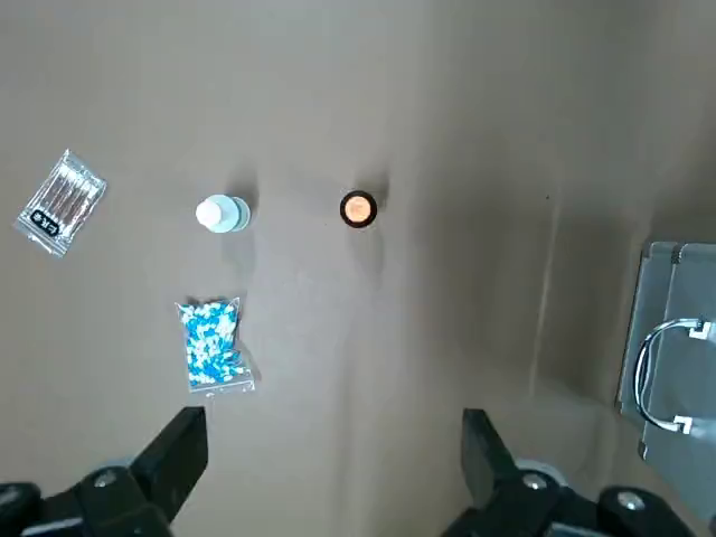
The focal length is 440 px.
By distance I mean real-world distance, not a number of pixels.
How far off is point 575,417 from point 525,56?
0.502m

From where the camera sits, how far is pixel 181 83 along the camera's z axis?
1.879 ft

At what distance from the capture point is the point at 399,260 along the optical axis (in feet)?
1.956

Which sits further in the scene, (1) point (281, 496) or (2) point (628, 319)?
(1) point (281, 496)

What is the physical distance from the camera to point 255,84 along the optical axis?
1.875 feet

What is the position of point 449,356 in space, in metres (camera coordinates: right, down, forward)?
(0.125, 0.115, 0.611)

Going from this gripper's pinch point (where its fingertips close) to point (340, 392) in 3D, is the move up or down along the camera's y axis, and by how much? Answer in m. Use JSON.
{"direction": "down", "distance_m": 0.117}

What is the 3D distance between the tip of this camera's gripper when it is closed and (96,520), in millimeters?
88

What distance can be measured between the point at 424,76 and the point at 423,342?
1.174ft

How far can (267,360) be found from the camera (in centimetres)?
61.7

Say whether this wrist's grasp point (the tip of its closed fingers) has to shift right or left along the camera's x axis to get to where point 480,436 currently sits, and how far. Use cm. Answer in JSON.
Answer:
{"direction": "right", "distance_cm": 4.1}

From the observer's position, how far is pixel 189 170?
0.587 meters

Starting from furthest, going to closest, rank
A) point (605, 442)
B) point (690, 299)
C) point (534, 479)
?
point (605, 442) → point (690, 299) → point (534, 479)

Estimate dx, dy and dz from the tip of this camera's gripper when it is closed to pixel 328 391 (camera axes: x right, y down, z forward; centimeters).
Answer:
(-3.7, 11.6, 46.4)

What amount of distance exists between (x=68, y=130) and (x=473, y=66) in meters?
0.549

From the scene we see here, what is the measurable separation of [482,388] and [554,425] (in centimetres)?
11.8

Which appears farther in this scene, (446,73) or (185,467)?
(446,73)

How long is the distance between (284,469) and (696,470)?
1.629ft

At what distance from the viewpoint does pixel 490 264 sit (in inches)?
23.41

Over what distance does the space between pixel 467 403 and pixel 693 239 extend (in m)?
0.380

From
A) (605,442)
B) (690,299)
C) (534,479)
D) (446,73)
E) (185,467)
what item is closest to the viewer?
(534,479)

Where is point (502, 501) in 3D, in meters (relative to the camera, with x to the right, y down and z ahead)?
(0.029, 0.047, 0.089)

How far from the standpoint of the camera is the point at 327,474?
2.084 ft

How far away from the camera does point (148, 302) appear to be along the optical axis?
0.610 metres

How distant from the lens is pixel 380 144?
1.896ft

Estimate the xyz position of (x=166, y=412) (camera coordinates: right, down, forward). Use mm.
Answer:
(-282, 200, 628)
